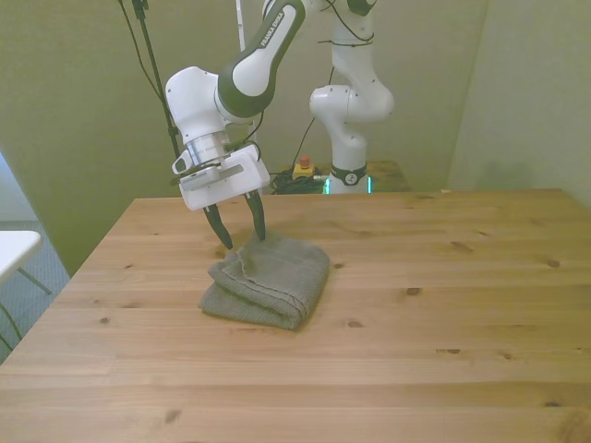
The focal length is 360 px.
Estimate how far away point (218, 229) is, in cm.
75.9
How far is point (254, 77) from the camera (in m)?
0.614
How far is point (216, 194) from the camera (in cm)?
72.4
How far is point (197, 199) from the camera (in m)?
0.750
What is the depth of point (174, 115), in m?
0.681
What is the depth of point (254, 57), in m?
0.623
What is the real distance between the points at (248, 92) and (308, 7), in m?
0.252
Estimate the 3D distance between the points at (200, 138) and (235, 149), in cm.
6.5
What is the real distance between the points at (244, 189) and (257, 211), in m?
0.053
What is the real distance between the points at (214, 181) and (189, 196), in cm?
7.6
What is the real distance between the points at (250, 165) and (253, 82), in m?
0.143
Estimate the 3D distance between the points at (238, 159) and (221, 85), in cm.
13.1
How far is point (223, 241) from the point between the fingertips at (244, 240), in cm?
4.7
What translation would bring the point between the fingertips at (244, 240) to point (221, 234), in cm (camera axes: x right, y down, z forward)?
-4.9, -1.1, 0.7
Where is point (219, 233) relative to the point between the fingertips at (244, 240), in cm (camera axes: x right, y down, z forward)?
-5.3, -1.3, 0.9
